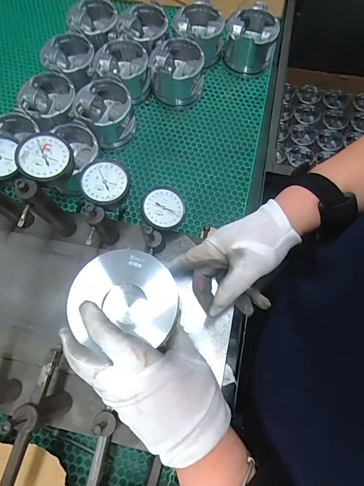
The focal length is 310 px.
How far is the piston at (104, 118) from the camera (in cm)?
57.7
